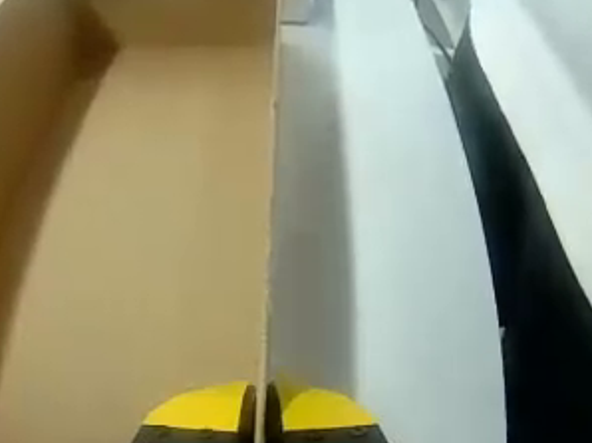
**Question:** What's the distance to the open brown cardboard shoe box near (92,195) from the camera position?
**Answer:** 19.3 cm.

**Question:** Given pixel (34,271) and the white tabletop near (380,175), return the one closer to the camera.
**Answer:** Pixel (34,271).

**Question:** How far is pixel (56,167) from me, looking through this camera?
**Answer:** 20.1 cm.

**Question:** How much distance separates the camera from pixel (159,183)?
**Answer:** 19.9 cm.

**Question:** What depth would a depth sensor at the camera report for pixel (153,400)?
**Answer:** 14.6 cm.

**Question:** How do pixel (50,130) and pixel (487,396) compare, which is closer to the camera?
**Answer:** Pixel (487,396).

